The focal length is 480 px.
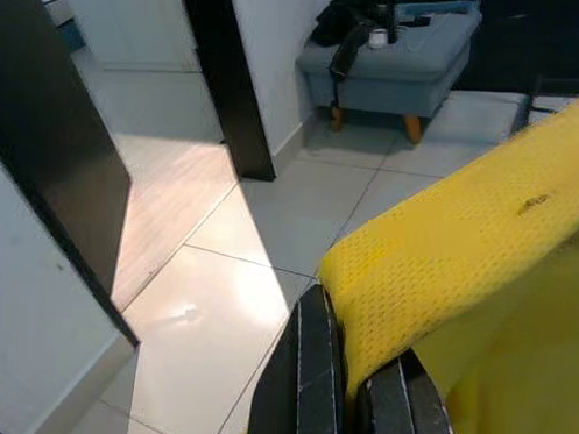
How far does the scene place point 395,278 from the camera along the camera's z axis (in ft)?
0.267

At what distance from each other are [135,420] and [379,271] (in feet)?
3.814

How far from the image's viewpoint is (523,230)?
82 millimetres

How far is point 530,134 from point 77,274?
3.551ft

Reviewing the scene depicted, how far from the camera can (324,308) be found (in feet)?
0.267

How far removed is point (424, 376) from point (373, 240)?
3.0 cm

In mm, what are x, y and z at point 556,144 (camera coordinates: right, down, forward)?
(59, -16, 104)

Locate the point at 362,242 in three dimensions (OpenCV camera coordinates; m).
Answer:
(0.015, 0.005, 0.095)

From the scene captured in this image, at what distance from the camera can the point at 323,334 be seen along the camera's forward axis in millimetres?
76

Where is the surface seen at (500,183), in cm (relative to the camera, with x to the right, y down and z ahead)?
(4.5, -0.7, 10.0)

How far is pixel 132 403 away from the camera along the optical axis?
1.118 meters

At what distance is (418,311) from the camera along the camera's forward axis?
0.248ft

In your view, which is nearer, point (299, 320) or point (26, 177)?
point (299, 320)

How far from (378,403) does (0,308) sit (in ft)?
3.398

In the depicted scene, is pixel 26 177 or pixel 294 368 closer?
pixel 294 368

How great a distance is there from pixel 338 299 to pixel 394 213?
29 millimetres

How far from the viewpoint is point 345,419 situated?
69 mm

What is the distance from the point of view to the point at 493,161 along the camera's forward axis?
0.364 feet

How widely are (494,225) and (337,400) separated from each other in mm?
45

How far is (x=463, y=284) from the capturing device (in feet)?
0.252
